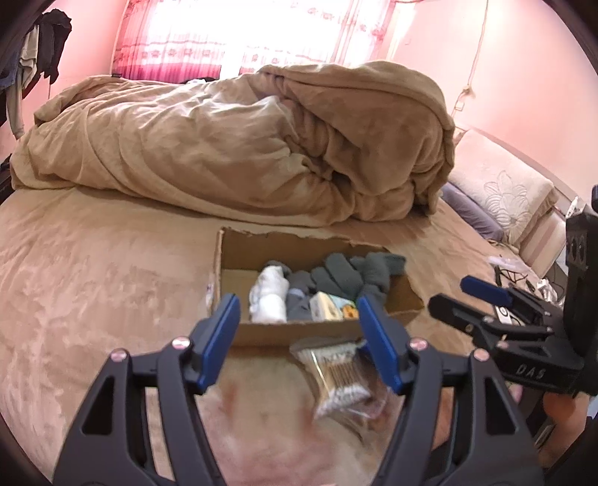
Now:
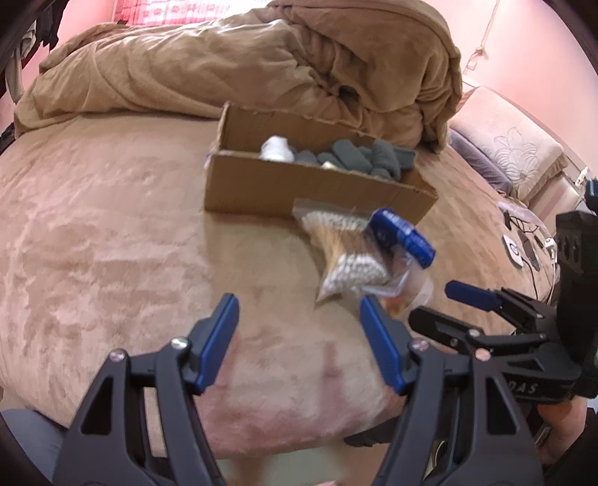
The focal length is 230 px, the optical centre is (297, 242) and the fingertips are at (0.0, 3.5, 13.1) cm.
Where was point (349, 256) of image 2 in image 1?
[337, 389]
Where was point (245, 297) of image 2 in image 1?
[254, 421]
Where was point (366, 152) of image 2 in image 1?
[358, 262]
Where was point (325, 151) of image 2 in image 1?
[319, 266]
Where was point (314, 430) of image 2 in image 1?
out of view
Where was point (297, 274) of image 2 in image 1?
[295, 398]
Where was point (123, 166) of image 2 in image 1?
[125, 279]
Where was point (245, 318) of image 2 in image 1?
[256, 437]
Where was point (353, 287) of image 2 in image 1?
[341, 409]
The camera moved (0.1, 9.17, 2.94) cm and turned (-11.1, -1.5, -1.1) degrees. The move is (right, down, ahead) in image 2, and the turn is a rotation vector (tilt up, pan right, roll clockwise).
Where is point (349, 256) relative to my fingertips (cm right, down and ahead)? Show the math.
Match in image 1: (337, 389)
Lens distortion: too large to triangulate
Depth ≈ 17.5 cm
Right of the camera = (x − centre x) × depth / focal length = (349 − 297) × 17.5 / 230 = 4.0 cm
Down from the camera = (y − centre y) × depth / focal length = (256 − 242) × 17.5 / 230 = 1.1 cm
Offset = (right, down, depth) − fingertips = (4.0, 1.1, 17.5) − (0.0, 3.5, 13.1) = (4.0, -2.4, 4.4) cm
Between the fingers? no
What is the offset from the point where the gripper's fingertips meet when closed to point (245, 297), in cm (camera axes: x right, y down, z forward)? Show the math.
Match in image 1: (254, 421)
Lens distortion: too large to triangulate
Depth ≈ 16.3 cm
Right of the camera ≈ -3.8 cm
Down from the camera ≈ 4.1 cm
Offset = (right, down, depth) − fingertips = (-3.8, 4.1, 16.3) − (0.0, 3.5, 13.1) = (-3.8, 0.6, 3.2) cm
Between the fingers? no
